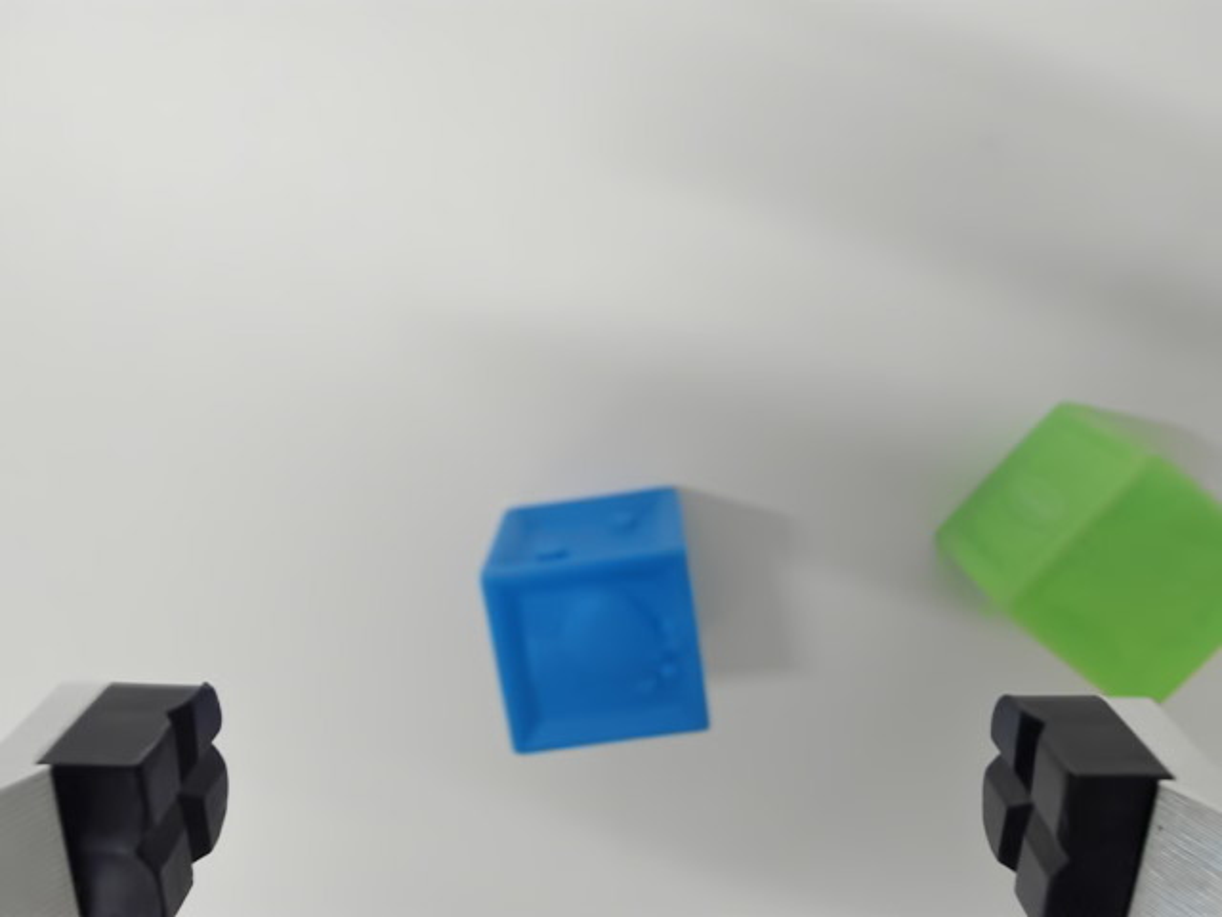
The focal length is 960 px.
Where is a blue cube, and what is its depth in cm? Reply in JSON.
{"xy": [587, 583], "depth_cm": 25.1}
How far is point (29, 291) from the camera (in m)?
0.281
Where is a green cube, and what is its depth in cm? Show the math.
Position in the image: (1089, 535)
Endpoints: (1036, 636), (1181, 471)
Size in the image = sqrt((1181 - 1036)**2 + (636 - 471)**2) = 220 px
Actual size ~ 5.4 cm
Distance from the camera = focal length * actual size / size in the image = 960 * 5.4 / 220 = 23.6 cm
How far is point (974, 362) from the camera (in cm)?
28.6
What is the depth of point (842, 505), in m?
0.298
